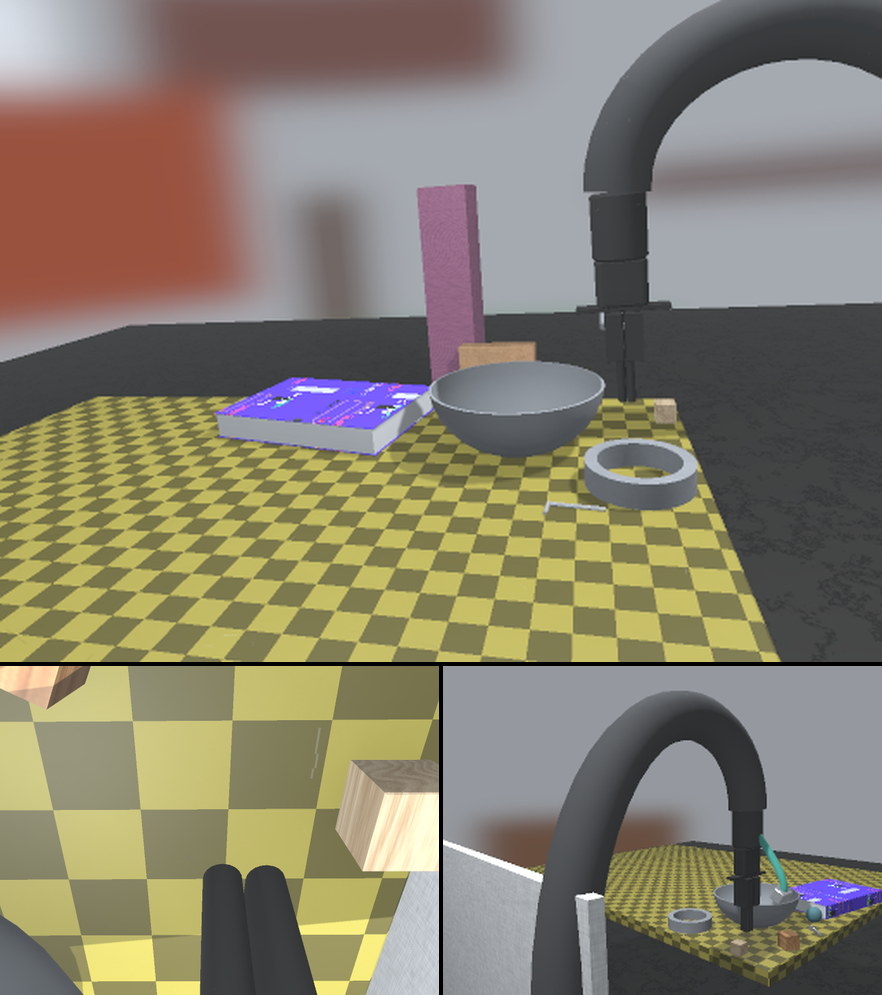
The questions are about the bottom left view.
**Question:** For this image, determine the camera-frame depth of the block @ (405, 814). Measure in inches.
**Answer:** 3.6

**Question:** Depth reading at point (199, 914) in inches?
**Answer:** 5.3

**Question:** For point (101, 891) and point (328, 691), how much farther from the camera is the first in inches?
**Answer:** 1.1

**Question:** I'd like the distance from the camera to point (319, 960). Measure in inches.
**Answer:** 5.9

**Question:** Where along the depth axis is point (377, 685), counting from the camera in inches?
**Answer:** 3.8

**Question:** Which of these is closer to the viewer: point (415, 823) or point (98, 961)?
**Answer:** point (415, 823)

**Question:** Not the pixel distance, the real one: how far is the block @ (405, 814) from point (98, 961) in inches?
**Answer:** 4.7

